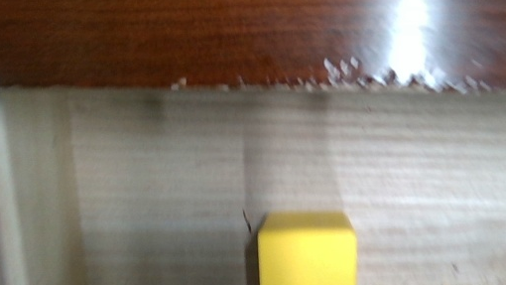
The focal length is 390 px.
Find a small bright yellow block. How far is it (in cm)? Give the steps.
Pixel: (306, 248)
Opposite edges: (259, 268), (355, 268)
Span in the image = 355 - 259 = 96 px
Physical span ~ 4.9 cm
Depth = focal length * physical span / span in the image = 390 * 4.9 / 96 = 19.9 cm
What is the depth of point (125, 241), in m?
0.240
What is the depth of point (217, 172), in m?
0.234
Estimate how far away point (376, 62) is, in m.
0.142
